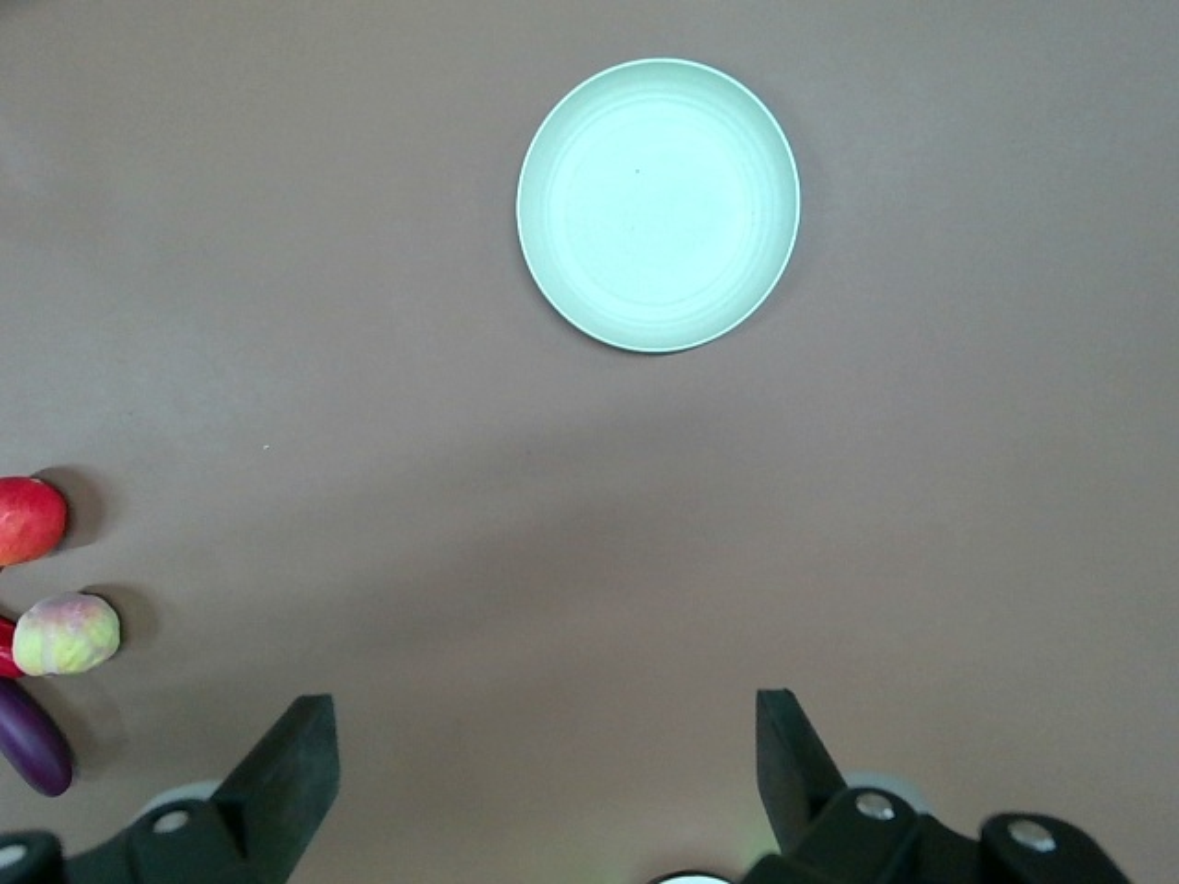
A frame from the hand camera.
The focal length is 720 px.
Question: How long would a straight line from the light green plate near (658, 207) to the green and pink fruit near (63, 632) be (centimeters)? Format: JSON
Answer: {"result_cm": 62.5}

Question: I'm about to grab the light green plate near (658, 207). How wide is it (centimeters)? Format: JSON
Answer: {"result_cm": 22.3}

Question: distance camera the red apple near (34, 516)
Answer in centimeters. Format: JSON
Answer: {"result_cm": 60.7}

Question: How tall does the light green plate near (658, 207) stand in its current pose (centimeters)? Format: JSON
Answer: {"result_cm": 1.5}

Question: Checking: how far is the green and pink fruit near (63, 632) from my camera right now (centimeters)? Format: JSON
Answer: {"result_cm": 61.2}

